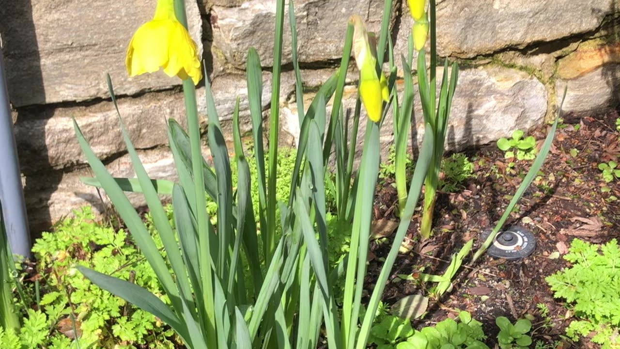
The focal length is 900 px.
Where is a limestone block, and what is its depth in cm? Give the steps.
Pixel: (470, 108)
Edge pixels: (284, 123), (546, 99)
Size in pixels = sqrt((546 - 284)^2 + (123 - 99)^2) = 263 px
Real size ≈ 35.5 cm
Depth = focal length * real size / size in pixels = 900 * 35.5 / 263 = 121.5 cm
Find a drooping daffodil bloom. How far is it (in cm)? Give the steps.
Pixel: (368, 71)
Edge pixels: (356, 15), (378, 120)
Size in pixels = sqrt((378 - 356)^2 + (120 - 15)^2) = 107 px
Real size ≈ 8.3 cm
Depth = focal length * real size / size in pixels = 900 * 8.3 / 107 = 69.8 cm
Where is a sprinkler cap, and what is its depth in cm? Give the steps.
Pixel: (511, 243)
Edge pixels: (483, 238), (535, 242)
Size in pixels = sqrt((535 - 483)^2 + (242 - 238)^2) = 52 px
Real size ≈ 6.3 cm
Depth = focal length * real size / size in pixels = 900 * 6.3 / 52 = 109.0 cm
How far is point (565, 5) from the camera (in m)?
1.194
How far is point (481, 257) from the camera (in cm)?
106.4
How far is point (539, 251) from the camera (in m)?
1.068
